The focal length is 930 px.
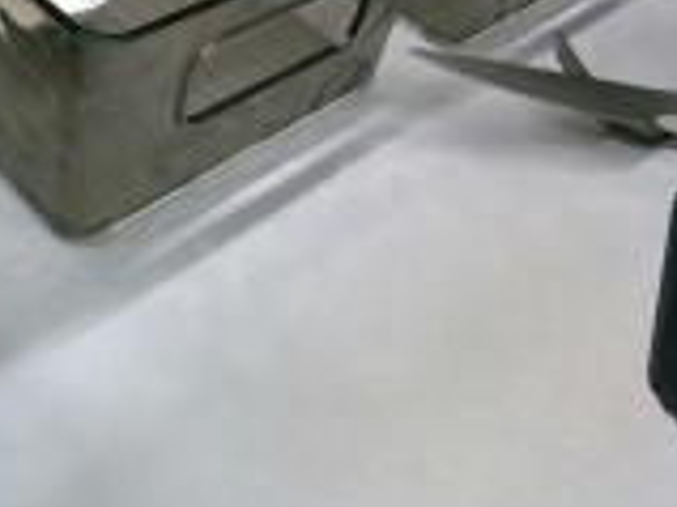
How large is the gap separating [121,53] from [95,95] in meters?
0.015

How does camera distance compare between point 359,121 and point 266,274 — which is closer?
point 266,274

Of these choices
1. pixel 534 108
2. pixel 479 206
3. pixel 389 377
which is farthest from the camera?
pixel 534 108

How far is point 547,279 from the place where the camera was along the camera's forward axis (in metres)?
0.315

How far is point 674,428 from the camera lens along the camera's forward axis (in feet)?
0.942

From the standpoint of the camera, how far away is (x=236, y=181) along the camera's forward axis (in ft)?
0.998

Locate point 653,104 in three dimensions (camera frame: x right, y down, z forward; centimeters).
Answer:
(12.3, -6.0, 37.7)

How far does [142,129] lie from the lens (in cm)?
25.2

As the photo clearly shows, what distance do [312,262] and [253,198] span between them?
31 millimetres

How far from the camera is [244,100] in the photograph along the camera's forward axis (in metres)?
0.286

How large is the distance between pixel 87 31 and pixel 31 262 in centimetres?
7.8

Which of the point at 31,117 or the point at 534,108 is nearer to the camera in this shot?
the point at 31,117

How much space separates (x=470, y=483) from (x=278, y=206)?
10.4 centimetres

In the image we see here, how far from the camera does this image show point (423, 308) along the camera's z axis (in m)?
0.291

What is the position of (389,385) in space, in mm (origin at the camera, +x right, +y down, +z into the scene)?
(13, 37, 269)

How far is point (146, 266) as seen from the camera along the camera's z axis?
272 millimetres

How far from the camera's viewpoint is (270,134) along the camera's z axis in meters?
0.319

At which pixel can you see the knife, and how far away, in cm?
(547, 78), 36.6 cm
